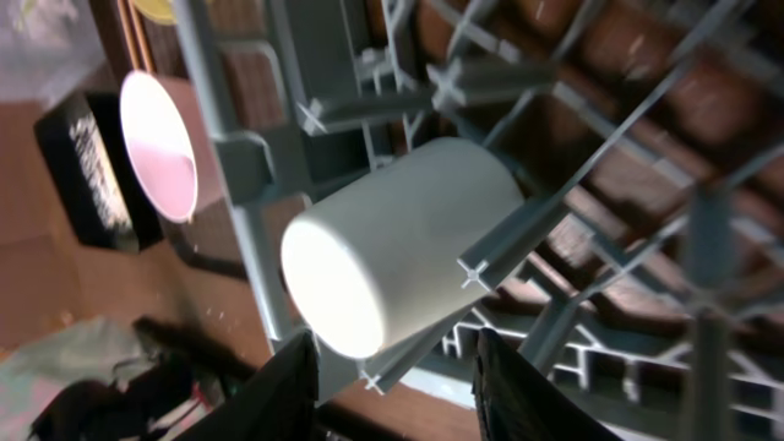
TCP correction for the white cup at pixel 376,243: 0.4cm to the left, then 0.9cm up
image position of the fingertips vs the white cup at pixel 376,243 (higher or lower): lower
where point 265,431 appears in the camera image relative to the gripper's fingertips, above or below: below
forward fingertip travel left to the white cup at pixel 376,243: 4.4cm
